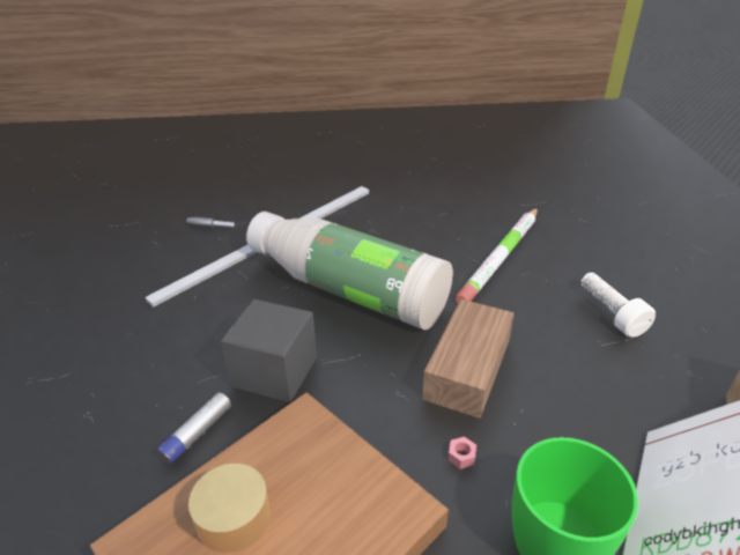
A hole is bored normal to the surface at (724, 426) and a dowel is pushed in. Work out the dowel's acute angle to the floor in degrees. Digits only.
36
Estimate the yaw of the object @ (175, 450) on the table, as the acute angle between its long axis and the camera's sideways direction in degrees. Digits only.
58
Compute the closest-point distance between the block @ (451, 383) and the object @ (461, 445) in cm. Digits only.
2.1
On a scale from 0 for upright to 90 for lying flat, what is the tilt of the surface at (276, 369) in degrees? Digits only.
0
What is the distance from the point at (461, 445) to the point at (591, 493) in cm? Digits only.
6.5
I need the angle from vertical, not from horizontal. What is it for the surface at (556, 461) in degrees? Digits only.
3
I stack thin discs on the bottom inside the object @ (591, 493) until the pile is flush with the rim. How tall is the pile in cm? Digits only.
4.1
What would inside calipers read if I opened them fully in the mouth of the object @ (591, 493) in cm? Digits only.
4.4
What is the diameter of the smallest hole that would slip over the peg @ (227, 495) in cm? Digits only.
3.2
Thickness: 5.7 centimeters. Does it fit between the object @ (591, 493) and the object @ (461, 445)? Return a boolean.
False
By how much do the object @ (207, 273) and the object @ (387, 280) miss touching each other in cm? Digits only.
1.0
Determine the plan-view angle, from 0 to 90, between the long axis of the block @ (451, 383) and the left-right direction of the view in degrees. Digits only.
66
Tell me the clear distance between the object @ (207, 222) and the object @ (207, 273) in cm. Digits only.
3.0
